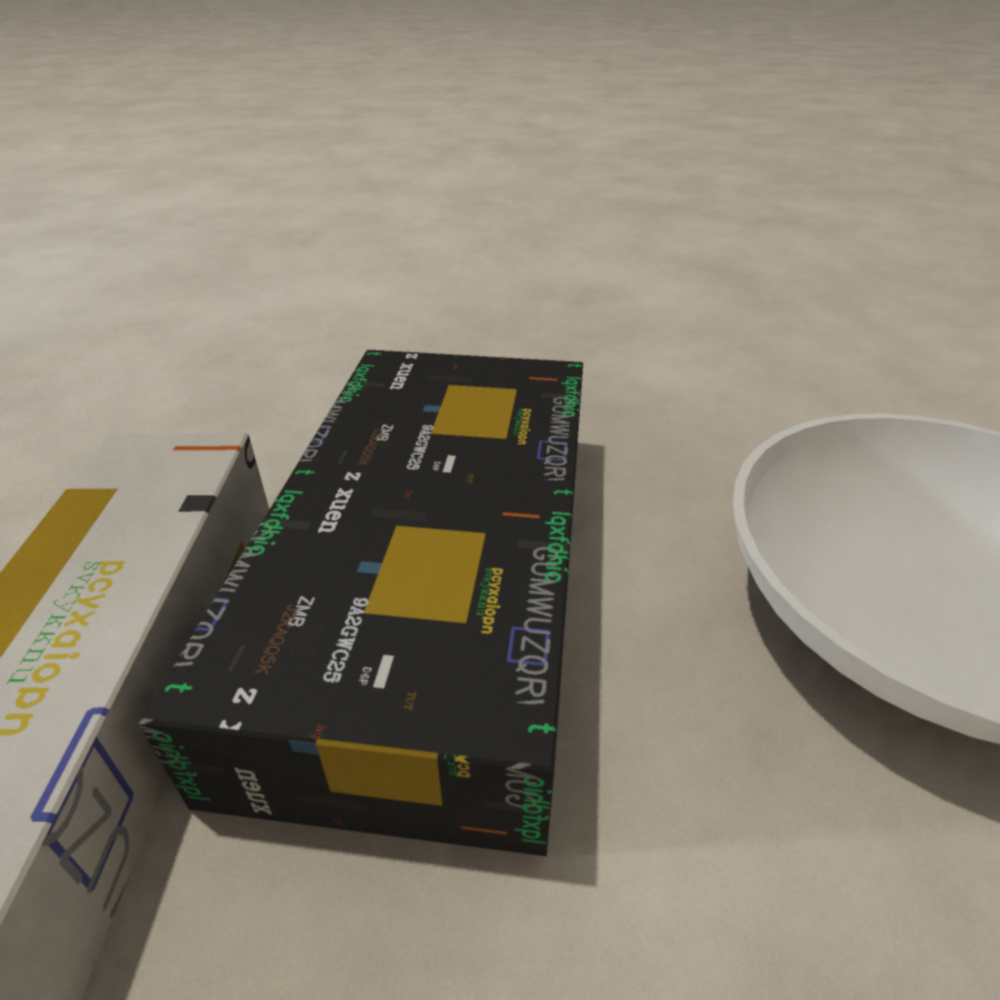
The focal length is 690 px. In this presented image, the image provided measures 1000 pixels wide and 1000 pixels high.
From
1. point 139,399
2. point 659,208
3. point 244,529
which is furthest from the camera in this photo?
point 659,208

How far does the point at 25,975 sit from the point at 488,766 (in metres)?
0.088

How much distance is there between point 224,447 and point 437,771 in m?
0.134

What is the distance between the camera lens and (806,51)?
1.357m

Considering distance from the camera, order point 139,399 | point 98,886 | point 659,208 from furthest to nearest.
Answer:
point 659,208
point 139,399
point 98,886

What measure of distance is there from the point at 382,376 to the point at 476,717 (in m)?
0.152

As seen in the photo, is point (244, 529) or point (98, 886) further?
point (244, 529)

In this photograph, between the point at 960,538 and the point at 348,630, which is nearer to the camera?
the point at 348,630

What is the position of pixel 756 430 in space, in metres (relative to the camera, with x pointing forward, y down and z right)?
(0.298, -0.030, 0.112)

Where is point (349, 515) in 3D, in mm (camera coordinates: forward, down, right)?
(195, 4, -43)

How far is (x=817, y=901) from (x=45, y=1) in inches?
144.70

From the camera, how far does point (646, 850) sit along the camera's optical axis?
0.525ft

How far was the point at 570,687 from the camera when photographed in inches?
7.69

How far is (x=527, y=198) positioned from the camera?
0.573 metres

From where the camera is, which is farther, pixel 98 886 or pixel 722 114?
pixel 722 114

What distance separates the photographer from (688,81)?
41.80 inches

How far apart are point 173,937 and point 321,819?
0.119ft

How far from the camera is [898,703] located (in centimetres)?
16.5

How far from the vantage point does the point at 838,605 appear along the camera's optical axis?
0.214 metres

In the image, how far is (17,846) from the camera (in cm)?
12.4

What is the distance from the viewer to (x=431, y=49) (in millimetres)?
1395

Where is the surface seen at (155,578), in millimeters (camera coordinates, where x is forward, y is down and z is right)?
(177, 20, -89)

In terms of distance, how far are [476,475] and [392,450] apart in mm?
30
